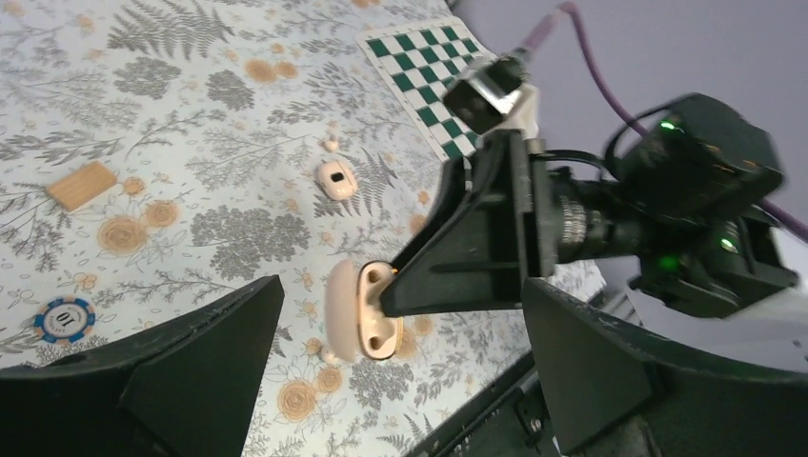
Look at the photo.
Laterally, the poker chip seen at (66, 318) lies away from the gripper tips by 28.9cm to the left.
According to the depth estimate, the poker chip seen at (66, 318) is 34.7cm from the camera.
